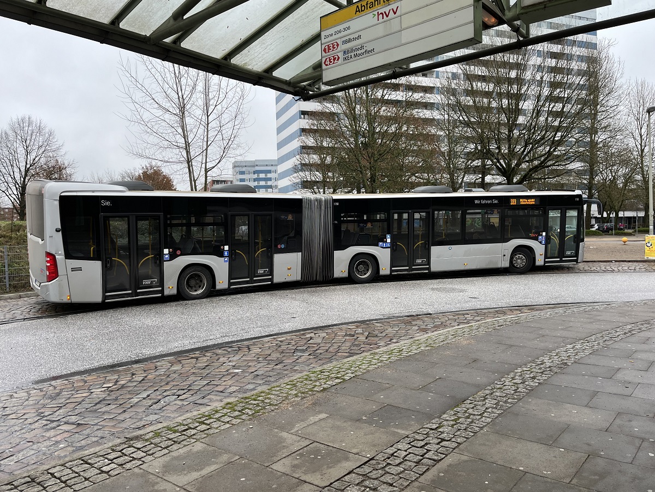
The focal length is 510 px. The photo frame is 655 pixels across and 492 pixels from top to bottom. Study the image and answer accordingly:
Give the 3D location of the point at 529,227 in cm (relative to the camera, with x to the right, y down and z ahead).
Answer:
(726, -68, 1842)

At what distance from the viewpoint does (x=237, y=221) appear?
47.0 feet

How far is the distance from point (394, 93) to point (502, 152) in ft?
23.0

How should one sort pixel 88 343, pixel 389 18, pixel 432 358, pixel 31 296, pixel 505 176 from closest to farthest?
pixel 389 18
pixel 432 358
pixel 88 343
pixel 31 296
pixel 505 176

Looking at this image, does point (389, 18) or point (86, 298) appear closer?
point (389, 18)

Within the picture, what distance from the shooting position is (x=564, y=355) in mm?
7133

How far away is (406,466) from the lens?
3.99 metres

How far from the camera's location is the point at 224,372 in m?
6.83

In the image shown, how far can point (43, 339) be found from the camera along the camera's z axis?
9.06 meters

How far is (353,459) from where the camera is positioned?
4102 mm

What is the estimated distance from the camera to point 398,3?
5641 mm

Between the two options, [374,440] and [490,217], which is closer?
[374,440]

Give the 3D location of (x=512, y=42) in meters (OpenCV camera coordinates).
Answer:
(2.05, -2.24, 5.67)

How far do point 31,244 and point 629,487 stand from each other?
13019 millimetres

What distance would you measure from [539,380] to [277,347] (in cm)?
388

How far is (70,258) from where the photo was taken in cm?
1158

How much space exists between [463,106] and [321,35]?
23.8m

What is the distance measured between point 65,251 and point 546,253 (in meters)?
15.6

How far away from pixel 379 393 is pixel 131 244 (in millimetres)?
8814

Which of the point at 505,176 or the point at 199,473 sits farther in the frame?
the point at 505,176

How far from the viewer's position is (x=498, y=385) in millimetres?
5879

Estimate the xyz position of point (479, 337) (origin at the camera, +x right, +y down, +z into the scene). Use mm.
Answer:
(2452, 1475, 8273)

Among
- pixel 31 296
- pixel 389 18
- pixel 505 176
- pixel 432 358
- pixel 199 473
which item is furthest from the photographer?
pixel 505 176
